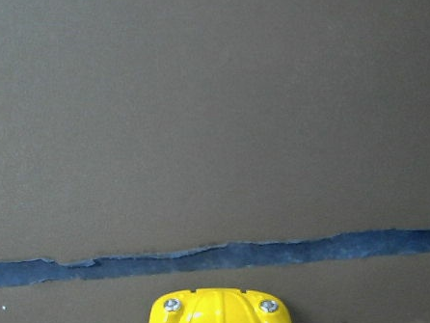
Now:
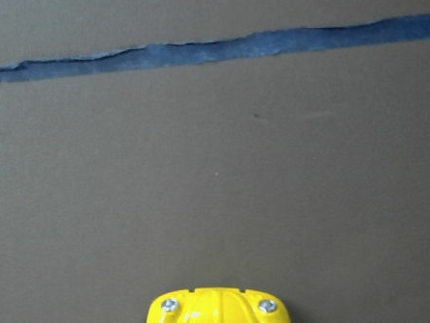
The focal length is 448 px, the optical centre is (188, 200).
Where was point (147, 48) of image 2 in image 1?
[228, 247]
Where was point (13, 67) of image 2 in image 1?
[88, 265]
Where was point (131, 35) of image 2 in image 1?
[211, 232]
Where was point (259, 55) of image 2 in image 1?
[347, 258]
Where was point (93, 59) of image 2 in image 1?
[171, 258]
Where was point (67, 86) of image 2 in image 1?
[144, 286]
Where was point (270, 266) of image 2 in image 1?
out of view
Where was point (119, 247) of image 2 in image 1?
out of view
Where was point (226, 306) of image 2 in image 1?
moved
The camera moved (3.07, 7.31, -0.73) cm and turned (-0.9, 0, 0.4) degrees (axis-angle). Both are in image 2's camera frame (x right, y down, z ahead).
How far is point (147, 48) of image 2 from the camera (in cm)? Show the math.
In image 1: (228, 247)
Lens distortion: small
With the camera's turn undone = (228, 247) rotated by (0.9, 0, -0.4) degrees = (228, 240)
Disparity in y = 240 - 48 = 192 px
Pixels from centre = 240 - 200 = 40 px
Depth = (focal length * move down - pixels from centre * move ahead) / disparity = (448 * 7.31 - 40 * (-0.73)) / 192 = (3274.88 - (-29.2)) / 192 = 3304.08 / 192 = 17.2 cm
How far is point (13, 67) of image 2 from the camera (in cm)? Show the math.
In image 1: (88, 265)
Lens distortion: small
With the camera's turn undone = (88, 265) rotated by (0.9, 0, -0.4) degrees = (89, 259)
Disparity in y = 259 - 67 = 192 px
Pixels from centre = 259 - 200 = 59 px
Depth = (focal length * move down - pixels from centre * move ahead) / disparity = (448 * 7.31 - 59 * (-0.73)) / 192 = (3274.88 - (-43.07)) / 192 = 3317.95 / 192 = 17.3 cm
